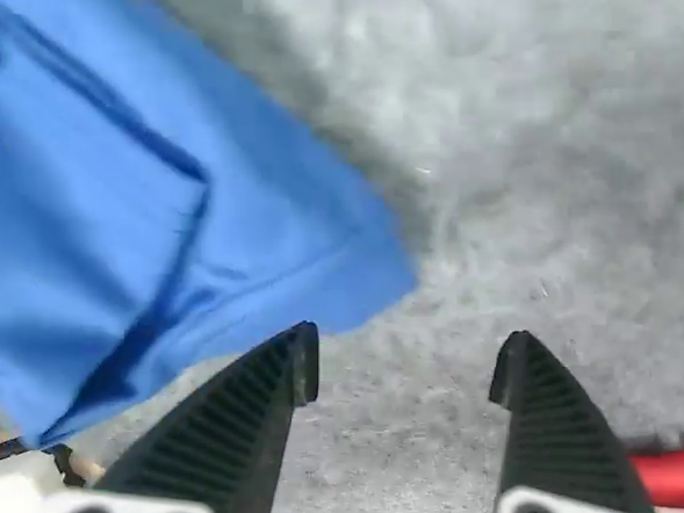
Determine whether the spot at 182,130 is positioned at a distance of less than 31 cm from the camera.
(1) No
(2) Yes
Answer: 2
Tell me the distance between the camera and the spot at 364,12.
(1) 21.7 cm
(2) 13.7 cm
Answer: 2
Of the spot at 445,419 and the spot at 525,210, which sits deeper in the scene?
(1) the spot at 445,419
(2) the spot at 525,210
Answer: 1
If I'm looking through this camera, how far away is the spot at 157,20?
(1) 7.0 cm
(2) 14.1 cm
Answer: 2
The spot at 164,346 or the spot at 235,123, which one's closer?
(1) the spot at 164,346
(2) the spot at 235,123
Answer: 2
Give me the direct distance from the spot at 235,123 to the spot at 164,346.
(1) 16.0 cm
(2) 5.6 cm
(3) 9.5 cm
Answer: 3
